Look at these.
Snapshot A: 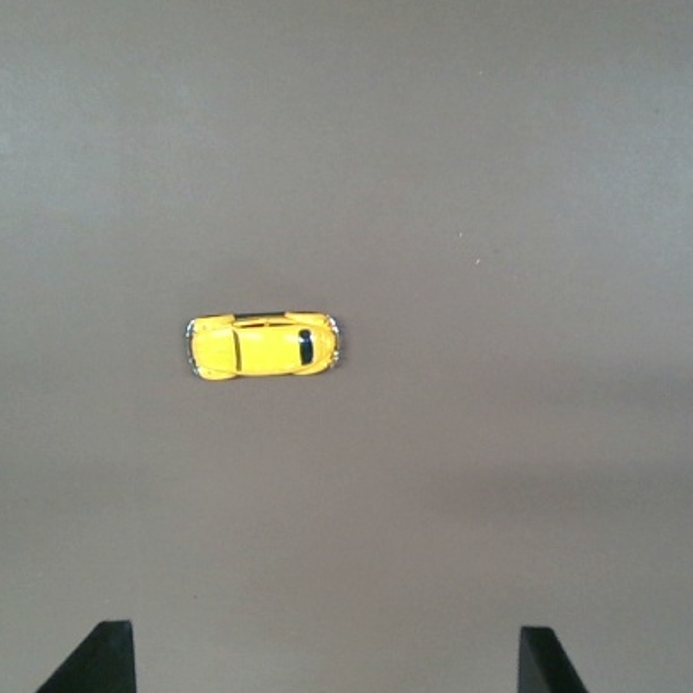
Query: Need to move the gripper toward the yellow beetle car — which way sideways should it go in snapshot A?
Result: left
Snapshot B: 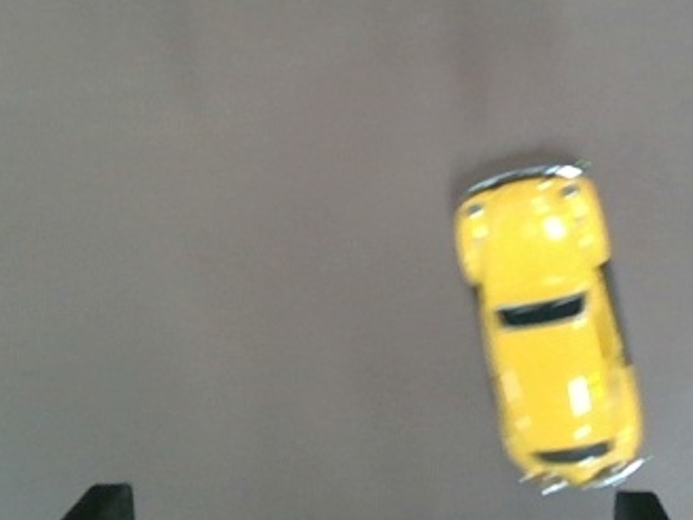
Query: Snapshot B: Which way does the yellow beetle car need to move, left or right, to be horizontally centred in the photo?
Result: left
